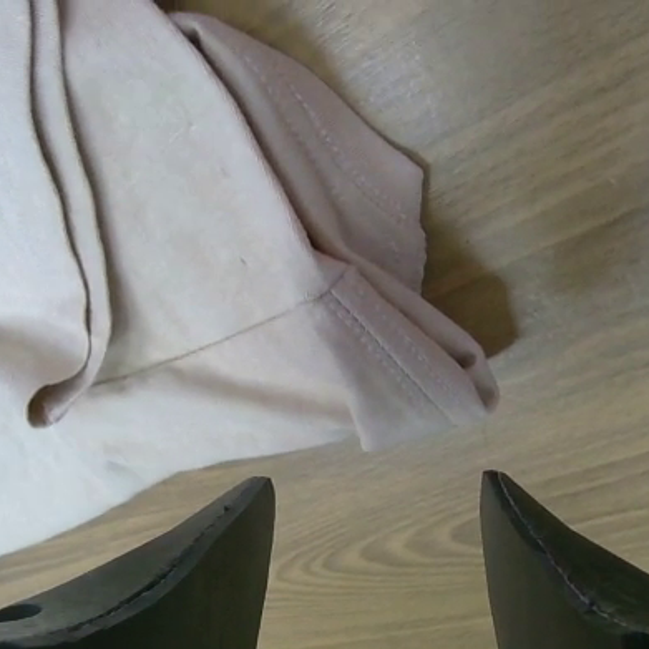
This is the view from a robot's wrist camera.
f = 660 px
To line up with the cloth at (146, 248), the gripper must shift left.
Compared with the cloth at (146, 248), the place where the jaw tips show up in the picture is lower.
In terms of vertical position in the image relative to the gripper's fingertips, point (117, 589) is further down.
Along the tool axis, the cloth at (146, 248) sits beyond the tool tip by 0.074 m.
